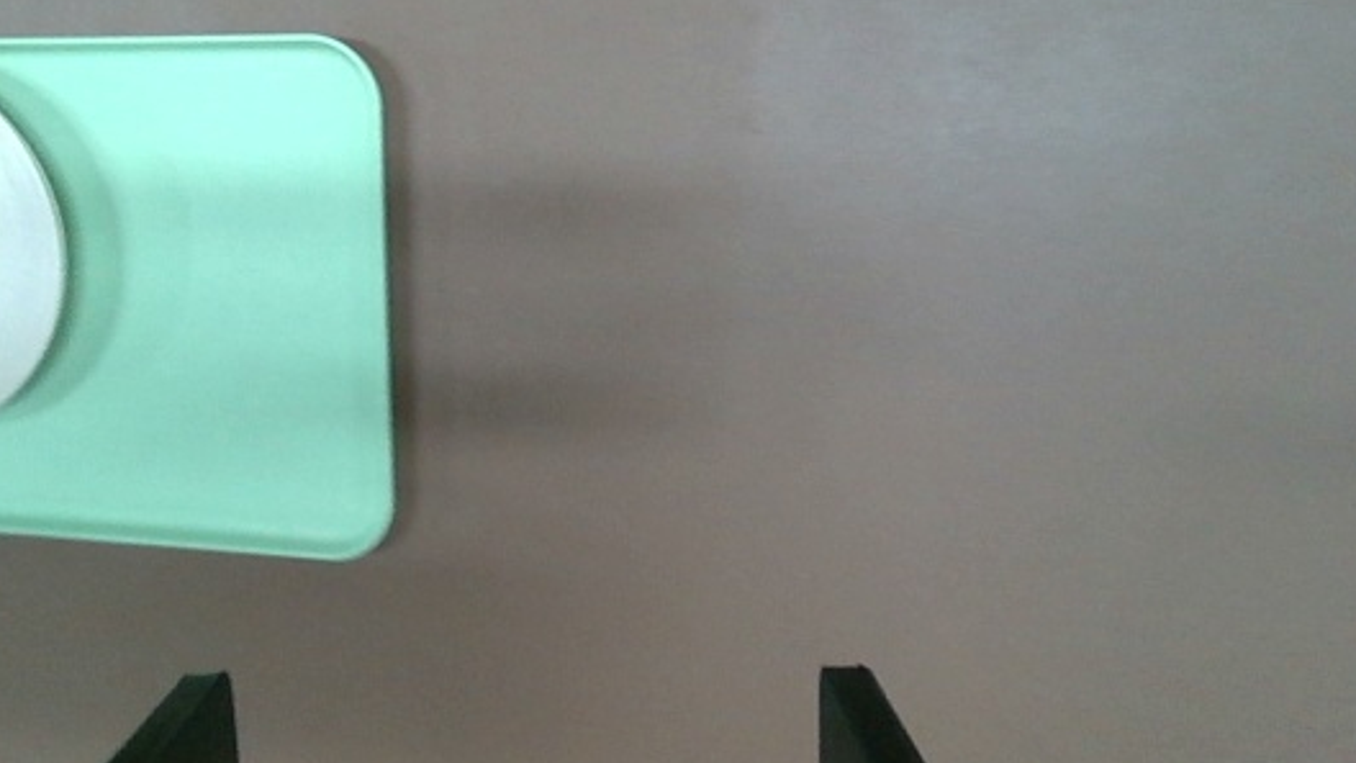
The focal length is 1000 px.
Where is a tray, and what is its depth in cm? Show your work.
Location: (204, 409)
Opposite edges: (79, 39), (79, 538)
Size in the image = 538 - 39 = 499 px
Real size ≈ 26.9 cm
Distance = focal length × real size / size in the image = 1000 × 26.9 / 499 = 53.9 cm
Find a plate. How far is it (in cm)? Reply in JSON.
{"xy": [8, 229], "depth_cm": 51.8}
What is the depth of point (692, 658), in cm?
50.8
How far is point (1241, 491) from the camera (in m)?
0.45
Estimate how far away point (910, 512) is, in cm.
47.6
